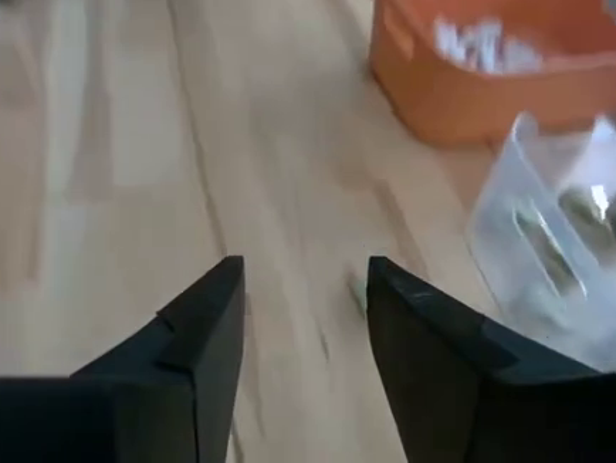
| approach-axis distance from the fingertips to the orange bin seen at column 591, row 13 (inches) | 12.2 |
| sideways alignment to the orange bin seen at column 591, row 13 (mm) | right: 250 |
